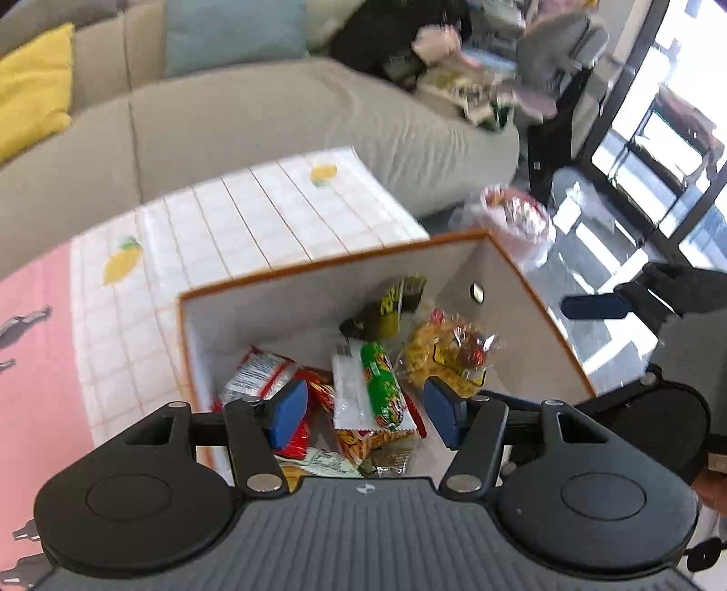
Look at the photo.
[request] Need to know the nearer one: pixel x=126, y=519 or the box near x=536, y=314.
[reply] pixel x=126, y=519
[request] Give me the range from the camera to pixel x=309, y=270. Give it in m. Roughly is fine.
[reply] 0.26
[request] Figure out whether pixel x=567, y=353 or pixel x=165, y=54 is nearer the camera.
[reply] pixel x=567, y=353
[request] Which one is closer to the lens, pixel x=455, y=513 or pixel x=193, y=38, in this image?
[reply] pixel x=455, y=513
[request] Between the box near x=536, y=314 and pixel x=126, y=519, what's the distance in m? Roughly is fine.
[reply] 0.32
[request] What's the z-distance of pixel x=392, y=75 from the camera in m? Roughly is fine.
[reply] 0.79
